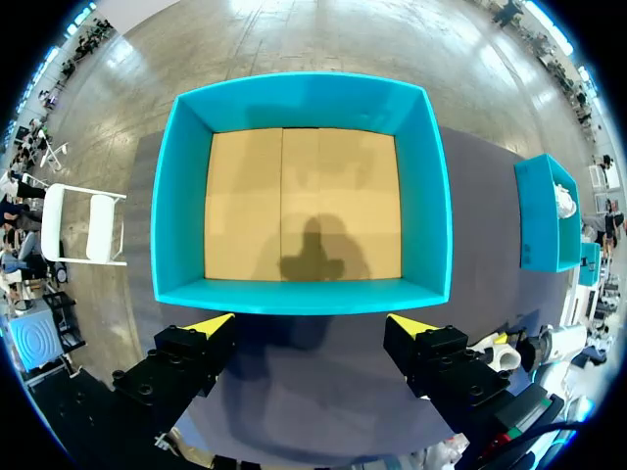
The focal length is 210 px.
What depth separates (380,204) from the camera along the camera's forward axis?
343 mm

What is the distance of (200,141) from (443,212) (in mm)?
393

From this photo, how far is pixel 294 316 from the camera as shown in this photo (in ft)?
1.131

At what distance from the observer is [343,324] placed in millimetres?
345

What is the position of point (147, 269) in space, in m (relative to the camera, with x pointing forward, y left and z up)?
(0.345, 0.359, -0.065)

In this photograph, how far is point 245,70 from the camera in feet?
3.427

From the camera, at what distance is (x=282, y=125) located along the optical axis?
0.336 metres

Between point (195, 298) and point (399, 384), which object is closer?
point (195, 298)

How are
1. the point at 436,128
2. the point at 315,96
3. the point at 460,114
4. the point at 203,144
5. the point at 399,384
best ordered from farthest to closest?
the point at 460,114 → the point at 399,384 → the point at 203,144 → the point at 315,96 → the point at 436,128

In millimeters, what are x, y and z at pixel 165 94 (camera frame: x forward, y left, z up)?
(1046, 1197, 1186)

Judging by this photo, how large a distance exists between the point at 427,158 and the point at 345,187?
148 millimetres

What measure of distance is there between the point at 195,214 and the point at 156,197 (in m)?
0.103

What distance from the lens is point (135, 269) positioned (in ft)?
1.131

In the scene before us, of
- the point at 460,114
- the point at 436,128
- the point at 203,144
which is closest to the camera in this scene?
the point at 436,128

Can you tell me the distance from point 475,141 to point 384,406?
678 mm

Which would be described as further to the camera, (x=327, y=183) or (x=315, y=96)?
(x=327, y=183)

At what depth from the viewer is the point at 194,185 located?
0.982ft

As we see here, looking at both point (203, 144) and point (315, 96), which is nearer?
point (315, 96)

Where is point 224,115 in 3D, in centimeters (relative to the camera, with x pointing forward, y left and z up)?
(28.4, 14.8, 21.3)

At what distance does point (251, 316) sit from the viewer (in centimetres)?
34.4

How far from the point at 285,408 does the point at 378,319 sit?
291 millimetres

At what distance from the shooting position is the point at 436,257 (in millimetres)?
232

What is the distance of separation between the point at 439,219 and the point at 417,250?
7.3cm
